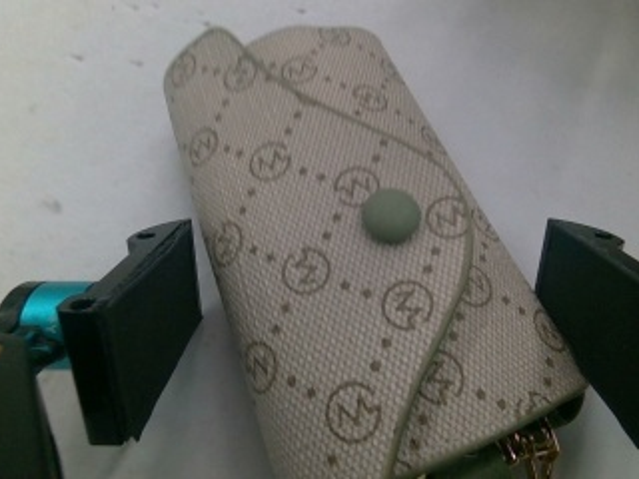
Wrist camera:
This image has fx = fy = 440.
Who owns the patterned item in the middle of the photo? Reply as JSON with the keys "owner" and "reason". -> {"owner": null, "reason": "The photo can't show who owns it."}
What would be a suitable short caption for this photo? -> Patterned pouch between gripper jaws
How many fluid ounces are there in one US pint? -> There are 16 US fluid ounces in one US pint.
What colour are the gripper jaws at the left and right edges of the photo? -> Black
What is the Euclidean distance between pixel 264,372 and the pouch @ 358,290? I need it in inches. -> 0.8 in
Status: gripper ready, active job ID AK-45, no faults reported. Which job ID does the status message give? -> AK-45
